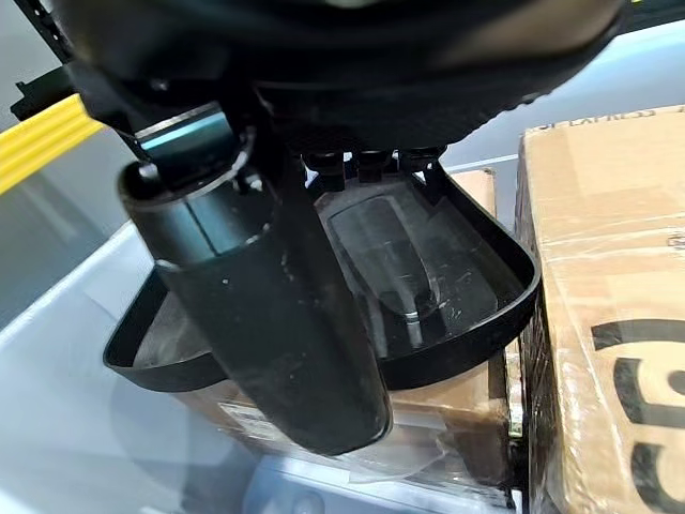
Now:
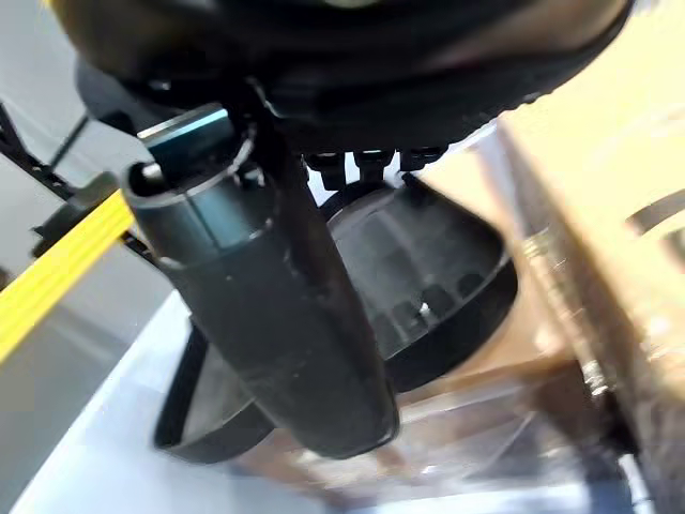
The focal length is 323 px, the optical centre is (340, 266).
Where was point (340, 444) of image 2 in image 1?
on the gripper
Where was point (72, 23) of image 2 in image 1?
on the gripper
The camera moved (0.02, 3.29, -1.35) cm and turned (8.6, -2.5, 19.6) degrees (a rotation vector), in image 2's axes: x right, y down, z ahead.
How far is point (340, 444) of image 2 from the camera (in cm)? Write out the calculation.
Match in image 1: it moves with the camera, so can't triangulate
Depth ≈ 8.5 cm
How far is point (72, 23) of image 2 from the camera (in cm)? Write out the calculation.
Match in image 1: it moves with the camera, so can't triangulate
Depth ≈ 4.2 cm
